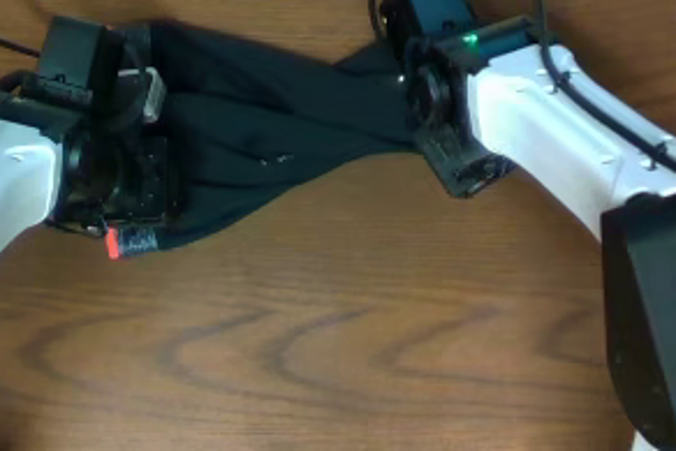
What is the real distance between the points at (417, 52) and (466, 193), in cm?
14.5
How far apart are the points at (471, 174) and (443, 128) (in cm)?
13.9
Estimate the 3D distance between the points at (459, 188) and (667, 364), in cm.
37.3
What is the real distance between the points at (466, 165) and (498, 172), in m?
0.03
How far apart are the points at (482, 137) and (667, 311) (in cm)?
20.7
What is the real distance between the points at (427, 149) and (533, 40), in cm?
20.9
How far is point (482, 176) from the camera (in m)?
0.84
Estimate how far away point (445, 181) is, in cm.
85.7
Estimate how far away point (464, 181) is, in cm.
85.1
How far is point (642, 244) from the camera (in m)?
0.48
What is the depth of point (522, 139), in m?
0.63
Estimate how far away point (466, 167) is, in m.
0.85
